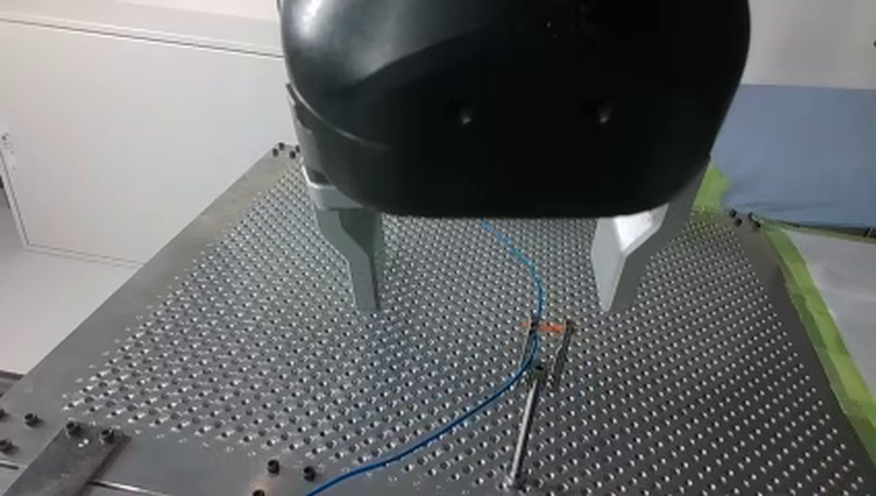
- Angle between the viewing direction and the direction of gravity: 60°
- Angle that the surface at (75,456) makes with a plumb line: 89°
